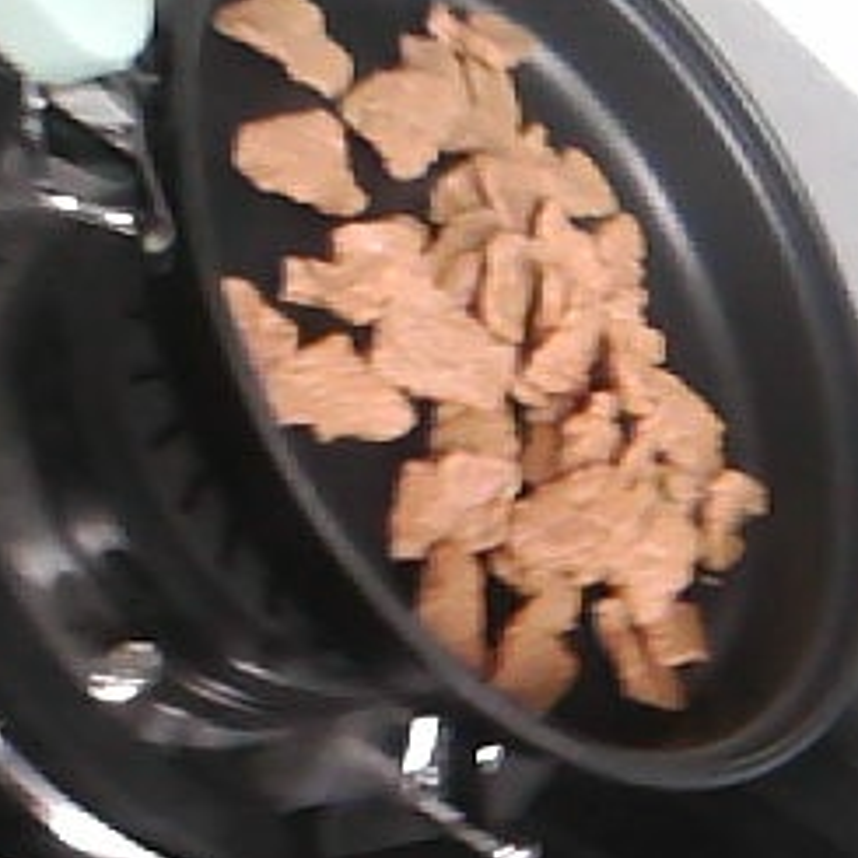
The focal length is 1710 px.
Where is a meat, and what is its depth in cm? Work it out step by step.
Location: (271, 19)
Endpoints: (244, 1), (352, 72)
Size in the image = sqrt((352 - 244)**2 + (72 - 1)**2) = 129 px
Actual size ~ 2.3 cm
Depth = focal length * actual size / size in the image = 1710 * 2.3 / 129 = 30.5 cm
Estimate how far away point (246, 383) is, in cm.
21.8
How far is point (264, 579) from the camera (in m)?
0.281
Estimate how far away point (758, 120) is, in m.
0.334
